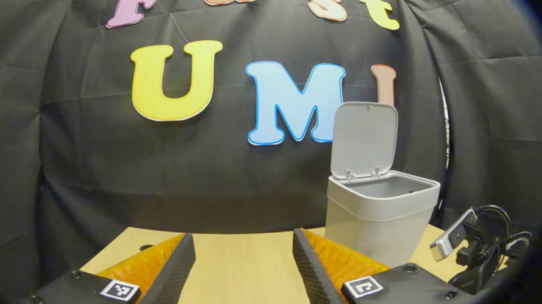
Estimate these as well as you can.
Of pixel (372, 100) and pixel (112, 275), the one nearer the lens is pixel (112, 275).
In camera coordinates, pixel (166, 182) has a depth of 69.6 cm.
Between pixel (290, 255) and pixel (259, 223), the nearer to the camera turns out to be pixel (290, 255).
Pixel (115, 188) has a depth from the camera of 65.5 cm.
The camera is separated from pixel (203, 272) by 49.8 cm.
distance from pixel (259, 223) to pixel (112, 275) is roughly 77.6 cm
